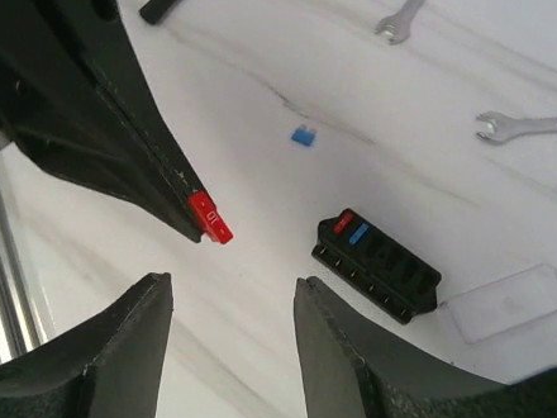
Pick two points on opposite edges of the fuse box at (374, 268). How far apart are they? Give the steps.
Real size ~ 4.8 cm
Edges: (358, 291), (395, 241)
Apparent size = sqrt((395 - 358)**2 + (291 - 241)**2) = 62 px
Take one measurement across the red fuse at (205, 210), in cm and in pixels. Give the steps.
Real size ~ 2.0 cm
Edges: (194, 192), (225, 244)
Apparent size = sqrt((225 - 194)**2 + (244 - 192)**2) = 61 px
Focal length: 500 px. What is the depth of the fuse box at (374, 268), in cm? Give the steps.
Distance = focal length * real size / apparent size = 500 * 4.8 / 62 = 38.7 cm
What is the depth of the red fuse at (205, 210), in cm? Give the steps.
Distance = focal length * real size / apparent size = 500 * 2.0 / 61 = 16.4 cm
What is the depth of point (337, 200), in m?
0.433
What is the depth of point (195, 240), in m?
0.177
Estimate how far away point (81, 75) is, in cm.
15.3
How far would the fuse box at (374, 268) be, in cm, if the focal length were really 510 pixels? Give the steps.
Distance = focal length * real size / apparent size = 510 * 4.8 / 62 = 39.5 cm
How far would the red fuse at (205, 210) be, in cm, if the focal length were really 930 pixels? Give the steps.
Distance = focal length * real size / apparent size = 930 * 2.0 / 61 = 30.5 cm
